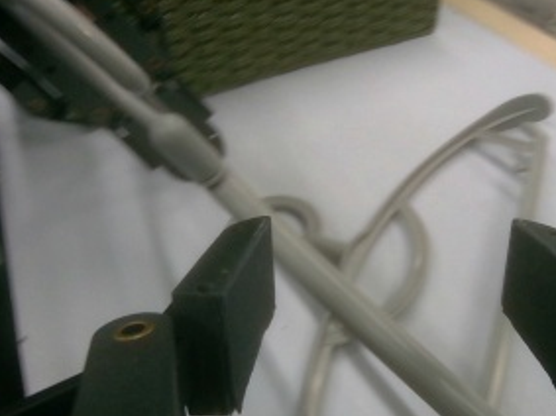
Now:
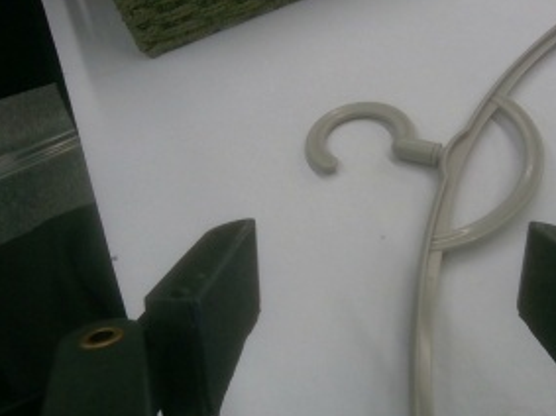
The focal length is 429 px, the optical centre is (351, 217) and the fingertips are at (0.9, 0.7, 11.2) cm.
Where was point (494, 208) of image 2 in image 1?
[384, 302]
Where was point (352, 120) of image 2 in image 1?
[272, 211]
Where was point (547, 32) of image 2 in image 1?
[444, 144]
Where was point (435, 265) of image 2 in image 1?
[325, 359]
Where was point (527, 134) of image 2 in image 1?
[419, 234]
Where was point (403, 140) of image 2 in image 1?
[312, 235]
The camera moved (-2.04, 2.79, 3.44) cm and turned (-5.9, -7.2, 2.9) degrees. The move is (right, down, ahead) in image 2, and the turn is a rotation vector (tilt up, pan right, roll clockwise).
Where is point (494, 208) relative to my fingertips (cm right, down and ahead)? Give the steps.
Same point in image 1: (384, 302)
Lens distortion: small
Corrected for the turn = (384, 302) rotated by (5.9, 7.2, -2.9) degrees = (441, 255)
Parallax in x = 441 − 494 = -53 px
Pixels from centre = 441 − 351 = 90 px
Depth = (focal length × move right − pixels from centre × move ahead) ÷ parallax = (429 × (-2.04) − 90 × 3.44) ÷ (-53) = (-875.16 − 309.6) ÷ (-53) = -1184.76 ÷ (-53) = 22.4 cm
Right of the camera = (x − centre x) × depth ÷ focal length = (494 − 351) × 22.4 ÷ 429 = 7.5 cm
Down from the camera = (y − centre y) × depth ÷ focal length = (208 − 217) × 22.4 ÷ 429 = -0.5 cm
From the fingertips = (right, down, depth) − fingertips = (7.5, -0.5, 22.4) − (0.9, 0.7, 11.2) = (6.6, -1.2, 11.2) cm
Between the fingers? no
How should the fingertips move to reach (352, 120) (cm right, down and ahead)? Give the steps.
Same point in image 1: (272, 211)
Lens distortion: small
Corrected for the turn = (272, 211) rotated by (5.9, 7.2, -2.9) degrees = (325, 170)
Parallax in y = 170 − 120 = 50 px
Pixels from centre = 170 − 217 = -47 px
Depth = (focal length × move down − pixels from centre × move ahead) ÷ parallax = (429 × 2.79 − (-47) × 3.44) ÷ 50 = (1196.91 − (-161.68)) ÷ 50 = 1358.59 ÷ 50 = 27.2 cm
Right of the camera = (x − centre x) × depth ÷ focal length = (352 − 351) × 27.2 ÷ 429 = 0.1 cm
Down from the camera = (y − centre y) × depth ÷ focal length = (120 − 217) × 27.2 ÷ 429 = -6.2 cm
From the fingertips = (right, down, depth) − fingertips = (0.1, -6.2, 27.2) − (0.9, 0.7, 11.2) = (-0.8, -6.9, 16.0) cm
Between the fingers? no
